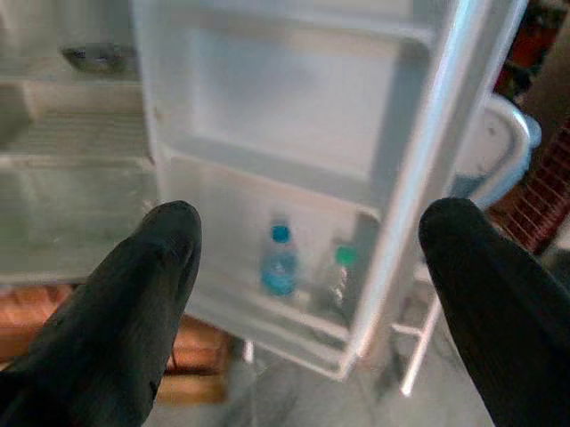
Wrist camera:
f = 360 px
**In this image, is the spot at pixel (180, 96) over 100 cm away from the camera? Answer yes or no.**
no

